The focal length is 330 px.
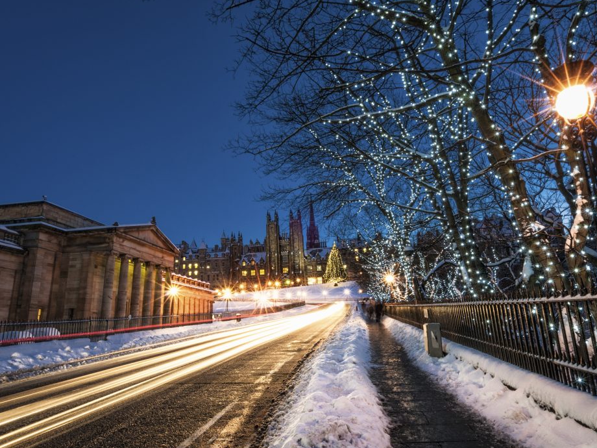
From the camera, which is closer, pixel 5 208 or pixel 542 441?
pixel 542 441

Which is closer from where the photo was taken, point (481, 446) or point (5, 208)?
point (481, 446)

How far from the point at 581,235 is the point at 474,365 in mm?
3380

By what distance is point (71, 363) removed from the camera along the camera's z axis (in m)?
12.8

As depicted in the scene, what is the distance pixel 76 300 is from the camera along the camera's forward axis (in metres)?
31.3

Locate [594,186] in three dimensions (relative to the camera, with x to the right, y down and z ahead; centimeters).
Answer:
(402, -52, 427)

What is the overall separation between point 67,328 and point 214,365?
54.3 ft

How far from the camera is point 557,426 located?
374cm

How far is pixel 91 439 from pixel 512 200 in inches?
339

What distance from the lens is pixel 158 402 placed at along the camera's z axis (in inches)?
250

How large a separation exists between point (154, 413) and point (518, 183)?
8.44m

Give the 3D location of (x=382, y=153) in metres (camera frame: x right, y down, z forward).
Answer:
(3.00, -2.50, 11.42)

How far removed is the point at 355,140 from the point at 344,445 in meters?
9.65

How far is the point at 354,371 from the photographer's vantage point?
7.30 metres

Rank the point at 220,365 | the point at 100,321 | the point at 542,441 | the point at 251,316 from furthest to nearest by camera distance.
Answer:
the point at 251,316 > the point at 100,321 > the point at 220,365 > the point at 542,441

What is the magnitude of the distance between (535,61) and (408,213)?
1388cm

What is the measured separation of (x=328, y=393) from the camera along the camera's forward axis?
18.5 feet

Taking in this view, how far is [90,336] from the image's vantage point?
71.1 ft

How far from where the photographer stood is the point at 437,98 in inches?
316

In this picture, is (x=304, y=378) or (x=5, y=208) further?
(x=5, y=208)

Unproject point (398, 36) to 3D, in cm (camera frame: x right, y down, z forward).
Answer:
(269, -503, 860)

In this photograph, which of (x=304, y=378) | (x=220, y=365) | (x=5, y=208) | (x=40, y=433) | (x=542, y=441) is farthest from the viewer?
(x=5, y=208)

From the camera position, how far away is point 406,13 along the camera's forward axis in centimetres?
651
